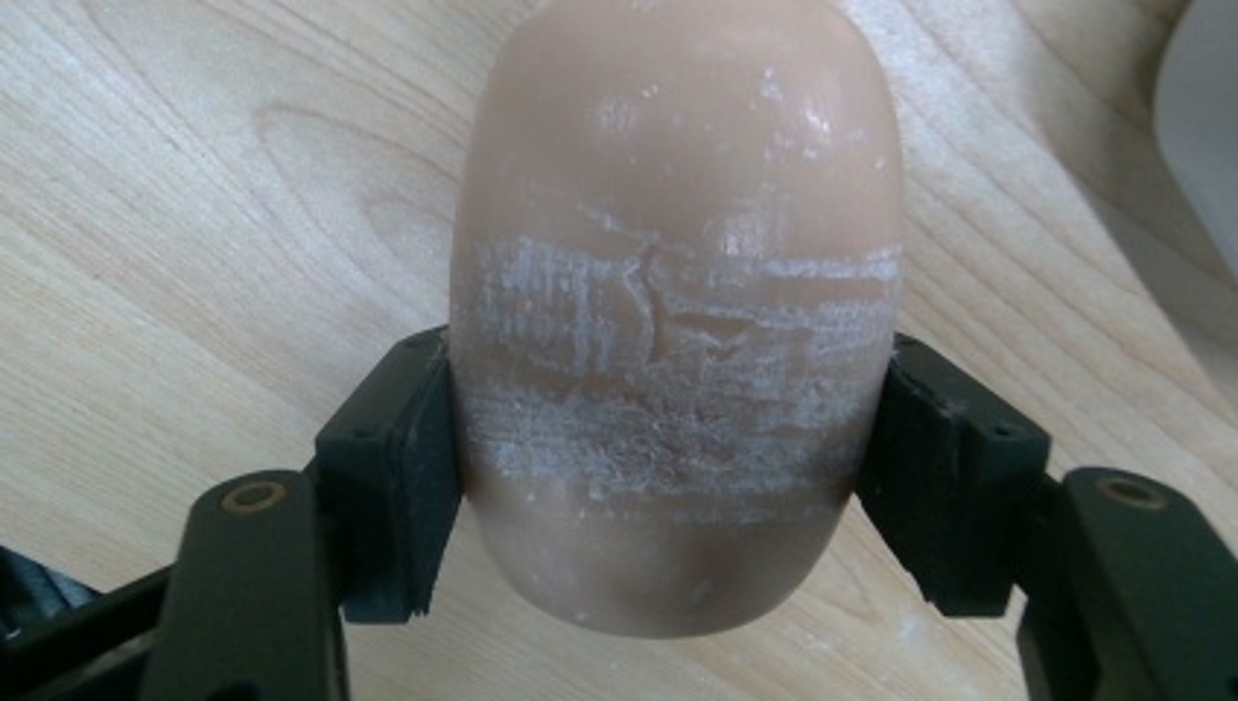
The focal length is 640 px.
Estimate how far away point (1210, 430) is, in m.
0.13
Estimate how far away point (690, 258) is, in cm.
6.5
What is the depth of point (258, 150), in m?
0.11
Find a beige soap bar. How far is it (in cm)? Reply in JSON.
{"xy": [673, 293], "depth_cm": 6.6}
